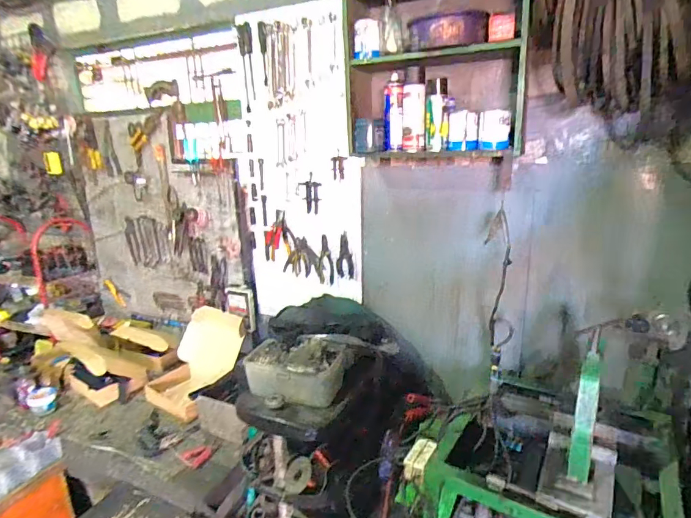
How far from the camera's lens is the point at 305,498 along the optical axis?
121.8cm

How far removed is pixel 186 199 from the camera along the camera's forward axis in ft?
5.786

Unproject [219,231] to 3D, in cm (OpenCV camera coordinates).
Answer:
(-51.5, -11.4, 175.7)

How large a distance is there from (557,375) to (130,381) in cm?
145.3

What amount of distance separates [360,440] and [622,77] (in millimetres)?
1134

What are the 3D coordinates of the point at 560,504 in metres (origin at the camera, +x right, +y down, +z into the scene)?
(0.440, 0.504, 0.877)

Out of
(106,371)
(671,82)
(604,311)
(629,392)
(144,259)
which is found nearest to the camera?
(671,82)

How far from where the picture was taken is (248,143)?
5.198ft

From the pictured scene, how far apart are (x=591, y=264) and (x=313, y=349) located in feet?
2.766

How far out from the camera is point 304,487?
1.145 m

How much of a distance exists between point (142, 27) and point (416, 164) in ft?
4.111

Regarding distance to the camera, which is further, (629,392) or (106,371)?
(106,371)

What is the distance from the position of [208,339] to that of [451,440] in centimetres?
100.9

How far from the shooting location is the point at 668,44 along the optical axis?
0.835 m

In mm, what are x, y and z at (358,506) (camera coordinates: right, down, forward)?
(38, 709, 1226)

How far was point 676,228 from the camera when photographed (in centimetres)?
112.9

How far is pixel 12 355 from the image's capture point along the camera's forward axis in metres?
1.811

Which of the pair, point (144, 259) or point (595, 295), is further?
point (144, 259)

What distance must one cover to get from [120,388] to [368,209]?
109.3cm

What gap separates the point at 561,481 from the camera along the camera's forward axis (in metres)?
0.911

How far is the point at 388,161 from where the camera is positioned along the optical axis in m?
1.413

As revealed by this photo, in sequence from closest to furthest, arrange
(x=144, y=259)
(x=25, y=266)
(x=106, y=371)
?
1. (x=106, y=371)
2. (x=144, y=259)
3. (x=25, y=266)
